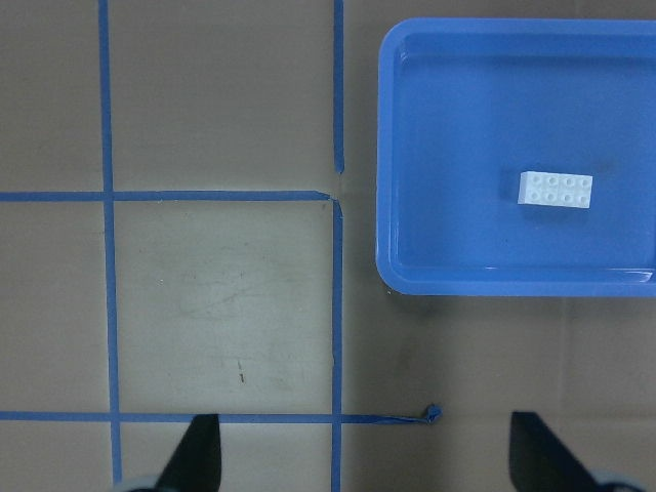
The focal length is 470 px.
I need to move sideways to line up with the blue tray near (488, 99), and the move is 0.148m right.
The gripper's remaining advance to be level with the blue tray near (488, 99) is 0.343m.
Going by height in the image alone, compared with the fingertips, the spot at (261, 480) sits lower.
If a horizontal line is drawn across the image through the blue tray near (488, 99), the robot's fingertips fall below it.
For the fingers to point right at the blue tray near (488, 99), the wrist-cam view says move up.
